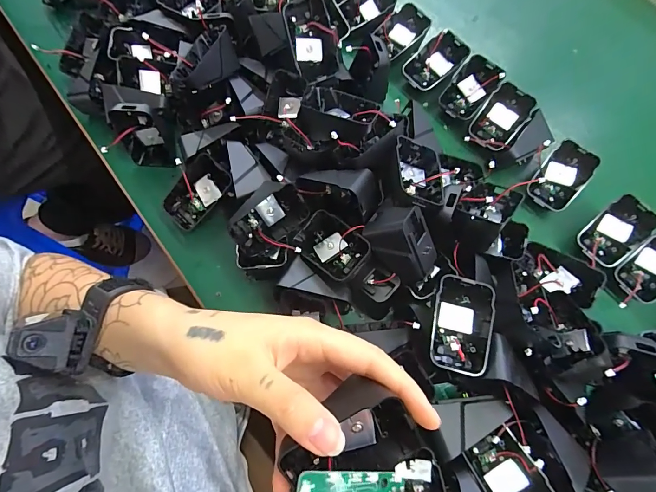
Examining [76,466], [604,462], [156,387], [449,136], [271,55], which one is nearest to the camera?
[76,466]

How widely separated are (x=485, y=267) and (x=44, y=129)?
0.589 metres

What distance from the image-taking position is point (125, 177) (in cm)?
37.4

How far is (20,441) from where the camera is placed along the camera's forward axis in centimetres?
18.9

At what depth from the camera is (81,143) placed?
1.667 feet

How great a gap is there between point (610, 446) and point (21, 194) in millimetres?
778

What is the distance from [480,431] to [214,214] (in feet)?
0.981

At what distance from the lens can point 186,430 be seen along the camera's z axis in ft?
1.080

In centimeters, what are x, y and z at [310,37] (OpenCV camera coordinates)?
(-1.7, -20.4, 35.1)

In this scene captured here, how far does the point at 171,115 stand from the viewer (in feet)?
1.263

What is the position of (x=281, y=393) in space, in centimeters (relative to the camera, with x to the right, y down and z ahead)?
(-2.2, 7.0, 16.9)

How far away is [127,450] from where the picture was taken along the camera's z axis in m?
0.278

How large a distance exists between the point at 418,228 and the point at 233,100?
0.713 ft

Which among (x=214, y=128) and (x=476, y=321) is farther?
(x=214, y=128)

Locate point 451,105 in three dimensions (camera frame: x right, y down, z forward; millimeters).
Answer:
(142, -161, 409)

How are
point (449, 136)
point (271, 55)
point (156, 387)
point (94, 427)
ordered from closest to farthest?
point (94, 427), point (156, 387), point (271, 55), point (449, 136)

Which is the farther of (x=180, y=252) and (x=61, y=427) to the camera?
(x=180, y=252)

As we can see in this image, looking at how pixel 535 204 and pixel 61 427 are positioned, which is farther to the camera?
pixel 535 204

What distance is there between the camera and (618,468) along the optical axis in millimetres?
259

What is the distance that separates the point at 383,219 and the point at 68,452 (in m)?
0.261

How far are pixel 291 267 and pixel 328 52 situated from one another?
0.218m

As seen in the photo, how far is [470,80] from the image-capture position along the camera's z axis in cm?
41.1

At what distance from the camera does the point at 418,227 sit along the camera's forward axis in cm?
29.6
